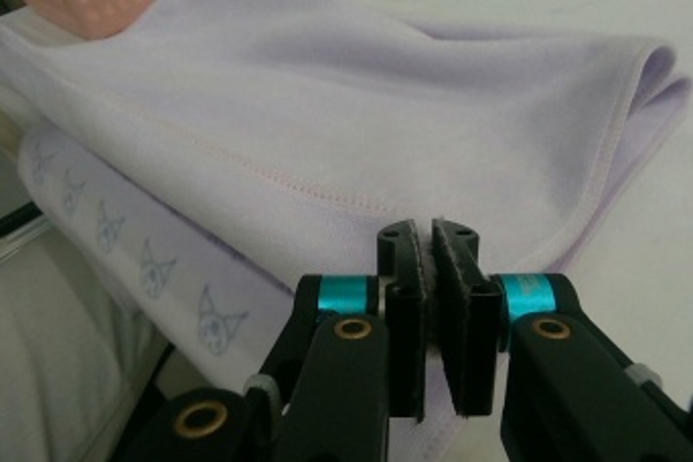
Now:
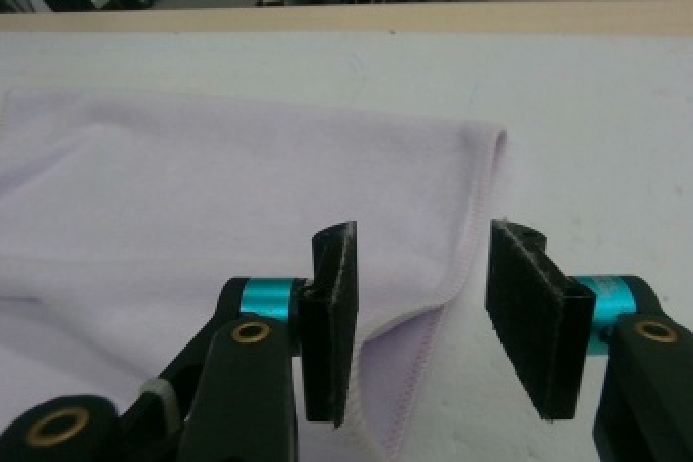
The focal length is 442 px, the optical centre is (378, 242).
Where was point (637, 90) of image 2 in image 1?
out of view
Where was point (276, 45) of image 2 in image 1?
out of view
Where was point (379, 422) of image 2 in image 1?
[678, 66]
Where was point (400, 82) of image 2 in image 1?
out of view
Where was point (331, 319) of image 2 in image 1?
on the gripper
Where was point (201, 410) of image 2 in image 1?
on the gripper
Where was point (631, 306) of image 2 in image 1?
on the gripper
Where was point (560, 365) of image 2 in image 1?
on the gripper
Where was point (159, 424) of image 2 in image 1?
on the gripper
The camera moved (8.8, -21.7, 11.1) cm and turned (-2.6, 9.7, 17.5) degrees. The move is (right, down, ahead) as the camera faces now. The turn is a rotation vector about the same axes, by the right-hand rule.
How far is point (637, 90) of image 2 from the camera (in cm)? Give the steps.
Same point in image 1: out of view, so can't triangulate
Estimated depth ≈ 22.5 cm
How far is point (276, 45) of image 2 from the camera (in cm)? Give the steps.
Same point in image 1: out of view, so can't triangulate
Estimated depth ≈ 32.6 cm
